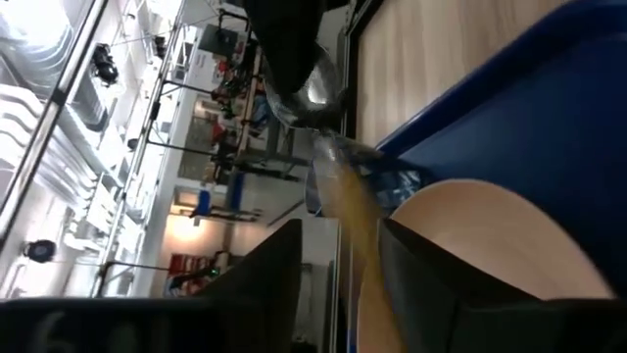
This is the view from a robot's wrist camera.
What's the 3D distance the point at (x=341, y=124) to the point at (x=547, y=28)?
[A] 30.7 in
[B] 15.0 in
B
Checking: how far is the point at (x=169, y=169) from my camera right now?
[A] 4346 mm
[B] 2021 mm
A
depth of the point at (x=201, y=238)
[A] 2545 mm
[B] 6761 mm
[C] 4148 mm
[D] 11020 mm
C
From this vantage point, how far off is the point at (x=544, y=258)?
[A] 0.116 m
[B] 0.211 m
B
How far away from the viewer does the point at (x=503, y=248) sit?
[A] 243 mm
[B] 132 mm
A
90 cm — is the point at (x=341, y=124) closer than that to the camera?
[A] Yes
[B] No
A
